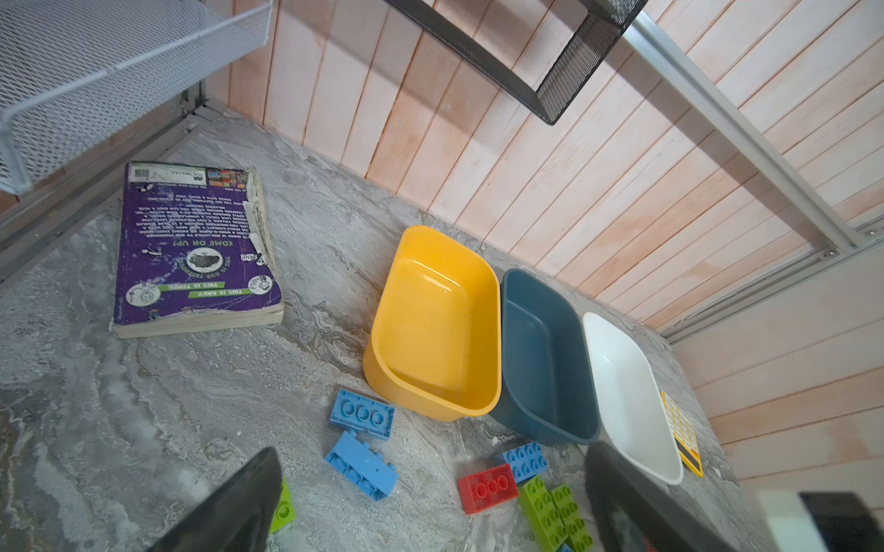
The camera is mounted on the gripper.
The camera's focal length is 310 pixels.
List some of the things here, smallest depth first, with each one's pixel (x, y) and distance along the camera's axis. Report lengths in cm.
- blue toy brick: [353, 458], 27.5 cm
- purple book: [195, 250], 31.2 cm
- blue toy brick: [355, 411], 31.7 cm
- red toy brick: [480, 491], 33.2 cm
- green toy brick: [536, 503], 35.3 cm
- green toy brick: [580, 529], 36.5 cm
- blue toy brick: [526, 462], 37.8 cm
- yellow plastic bin: [433, 350], 42.0 cm
- dark blue plastic bin: [548, 396], 48.0 cm
- white plastic bin: [632, 414], 54.2 cm
- yellow black object: [684, 433], 60.0 cm

